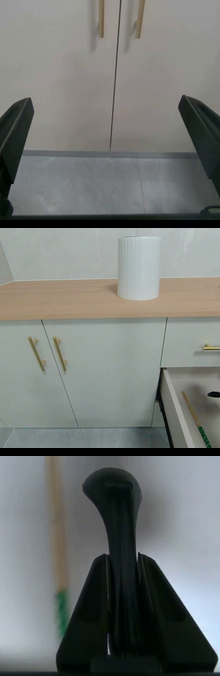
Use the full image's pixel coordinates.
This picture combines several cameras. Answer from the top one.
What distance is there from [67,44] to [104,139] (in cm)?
38.2

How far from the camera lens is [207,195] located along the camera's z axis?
794mm

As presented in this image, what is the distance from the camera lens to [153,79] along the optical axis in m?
0.556

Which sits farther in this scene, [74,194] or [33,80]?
[74,194]

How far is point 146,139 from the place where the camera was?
29.02 inches

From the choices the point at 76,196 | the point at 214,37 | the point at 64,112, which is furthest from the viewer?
the point at 76,196

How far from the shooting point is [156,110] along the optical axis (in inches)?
25.08

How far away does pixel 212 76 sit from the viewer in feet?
1.823

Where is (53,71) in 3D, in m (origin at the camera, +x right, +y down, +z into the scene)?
(-0.152, -0.105, 0.526)

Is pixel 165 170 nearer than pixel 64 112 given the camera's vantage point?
No

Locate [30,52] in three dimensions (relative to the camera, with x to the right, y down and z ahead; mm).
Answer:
(-200, -144, 486)

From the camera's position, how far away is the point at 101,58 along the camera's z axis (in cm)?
50.6

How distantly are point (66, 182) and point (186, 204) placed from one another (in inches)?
18.29

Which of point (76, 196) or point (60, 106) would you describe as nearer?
point (60, 106)

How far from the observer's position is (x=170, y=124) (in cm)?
68.6

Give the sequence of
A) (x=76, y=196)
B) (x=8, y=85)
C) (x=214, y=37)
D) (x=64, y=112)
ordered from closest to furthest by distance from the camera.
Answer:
(x=214, y=37), (x=8, y=85), (x=64, y=112), (x=76, y=196)

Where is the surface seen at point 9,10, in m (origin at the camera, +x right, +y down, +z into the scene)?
(-0.221, -0.219, 0.417)

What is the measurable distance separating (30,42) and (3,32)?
66 mm

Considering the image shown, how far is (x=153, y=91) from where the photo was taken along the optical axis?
586mm

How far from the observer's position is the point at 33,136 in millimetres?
709

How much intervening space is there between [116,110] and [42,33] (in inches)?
12.22

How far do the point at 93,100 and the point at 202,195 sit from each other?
57.3 cm
